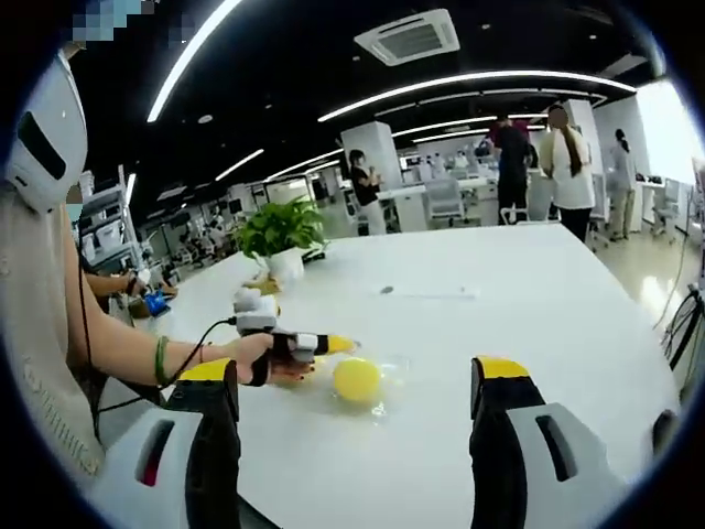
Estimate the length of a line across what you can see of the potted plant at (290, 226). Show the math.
Real size ≈ 28.9 cm
Endpoints: (265, 259), (311, 202)
Size in pixels = √((311 − 265)² + (259 − 202)²) = 73 px
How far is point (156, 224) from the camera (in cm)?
417.9
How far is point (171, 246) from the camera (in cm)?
448.2
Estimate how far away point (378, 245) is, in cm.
108.8
